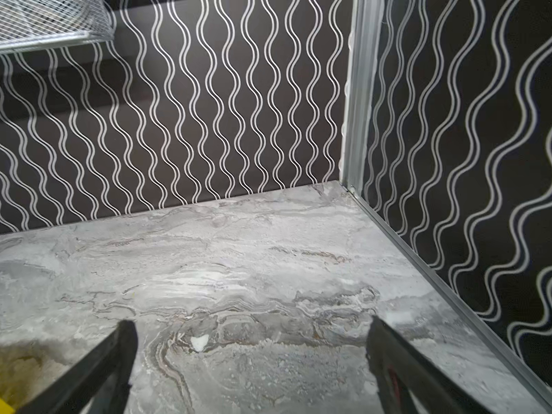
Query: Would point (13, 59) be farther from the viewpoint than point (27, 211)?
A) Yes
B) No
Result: B
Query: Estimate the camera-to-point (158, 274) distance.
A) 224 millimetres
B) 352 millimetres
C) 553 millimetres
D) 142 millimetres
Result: B
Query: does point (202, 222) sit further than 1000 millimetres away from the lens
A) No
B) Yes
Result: A
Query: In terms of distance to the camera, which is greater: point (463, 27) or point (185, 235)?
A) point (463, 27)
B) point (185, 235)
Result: B
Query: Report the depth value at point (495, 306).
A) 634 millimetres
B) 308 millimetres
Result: B
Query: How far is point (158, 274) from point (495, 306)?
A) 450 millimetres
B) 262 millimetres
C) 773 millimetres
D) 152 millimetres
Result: A
